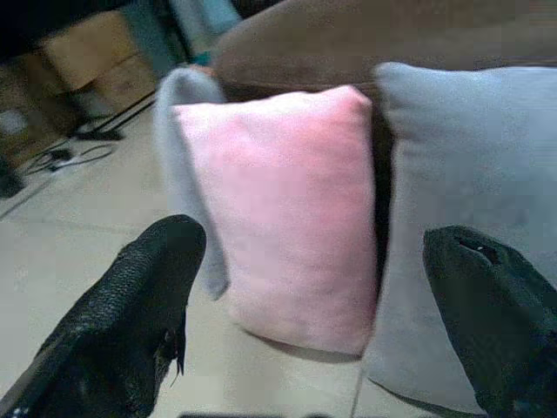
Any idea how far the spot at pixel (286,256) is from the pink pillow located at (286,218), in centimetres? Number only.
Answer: 5.6
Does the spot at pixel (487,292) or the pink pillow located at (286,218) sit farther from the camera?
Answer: pink pillow located at (286,218)
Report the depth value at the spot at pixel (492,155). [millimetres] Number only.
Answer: 272
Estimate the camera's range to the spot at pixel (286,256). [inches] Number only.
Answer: 17.5
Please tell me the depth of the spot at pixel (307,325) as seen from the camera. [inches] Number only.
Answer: 19.6
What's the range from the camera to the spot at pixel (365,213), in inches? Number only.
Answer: 15.9
